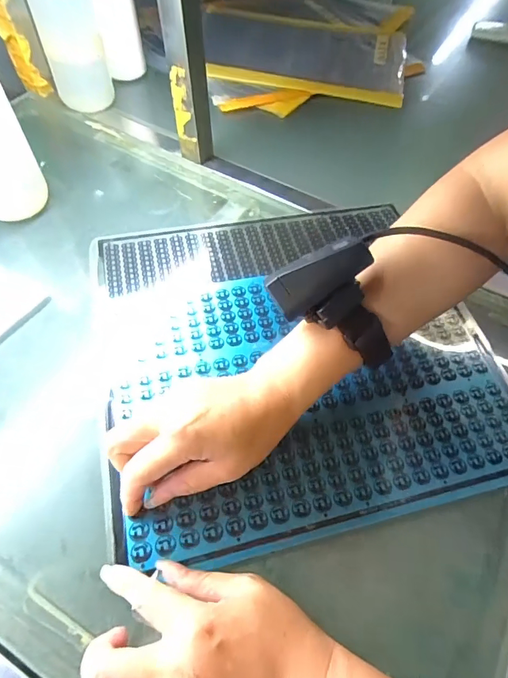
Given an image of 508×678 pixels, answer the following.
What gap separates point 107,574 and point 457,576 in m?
0.245

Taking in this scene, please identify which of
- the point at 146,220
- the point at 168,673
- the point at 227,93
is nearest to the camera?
the point at 168,673

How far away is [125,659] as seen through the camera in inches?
8.39

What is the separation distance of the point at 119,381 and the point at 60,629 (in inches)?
7.16

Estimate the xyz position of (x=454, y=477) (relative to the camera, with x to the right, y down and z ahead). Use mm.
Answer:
(161, 111, 313)

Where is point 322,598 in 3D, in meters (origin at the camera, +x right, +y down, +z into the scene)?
(0.049, 0.184, 0.279)

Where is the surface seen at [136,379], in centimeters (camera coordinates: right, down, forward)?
(-10.0, 3.7, 36.6)

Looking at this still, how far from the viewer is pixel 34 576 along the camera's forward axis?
0.923 feet

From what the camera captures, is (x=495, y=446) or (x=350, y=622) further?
(x=495, y=446)

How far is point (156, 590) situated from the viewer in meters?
0.249

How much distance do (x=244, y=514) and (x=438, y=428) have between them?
0.580 feet

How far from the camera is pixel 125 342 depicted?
1.278ft

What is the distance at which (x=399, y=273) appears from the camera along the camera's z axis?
0.944ft

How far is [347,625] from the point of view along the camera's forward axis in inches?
10.46

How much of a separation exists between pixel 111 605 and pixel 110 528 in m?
0.050

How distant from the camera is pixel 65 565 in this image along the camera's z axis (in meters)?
0.286

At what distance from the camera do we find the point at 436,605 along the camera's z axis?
269 millimetres

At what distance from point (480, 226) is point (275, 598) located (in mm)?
275

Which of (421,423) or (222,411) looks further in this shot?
(421,423)

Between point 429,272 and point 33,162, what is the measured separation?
1.363 feet

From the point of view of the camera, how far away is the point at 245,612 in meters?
0.228

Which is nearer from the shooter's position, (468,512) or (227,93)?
(468,512)

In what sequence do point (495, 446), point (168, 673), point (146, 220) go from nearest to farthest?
point (168, 673), point (495, 446), point (146, 220)
